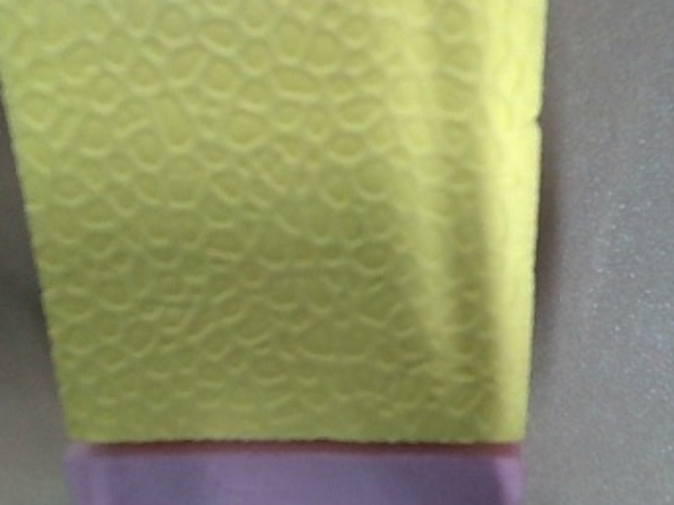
(1) Who's farther from the camera here, the spot at pixel x=627, y=344 or the spot at pixel x=409, y=144? Answer in JSON.
Solution: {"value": "spot at pixel x=627, y=344"}
(2) What distance separates the spot at pixel x=217, y=238 from the camera, in inches? Roughly is fine. Answer in JSON.
Solution: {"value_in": 4}
(3) Check whether the distance from the camera to the spot at pixel x=588, y=256 exceeds 10in. Answer in JSON.
Solution: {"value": false}
(4) How much more depth does the spot at pixel x=557, y=152 have than the spot at pixel x=281, y=246, in inches? Roughly is fine. Answer in JSON.
Solution: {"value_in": 2}
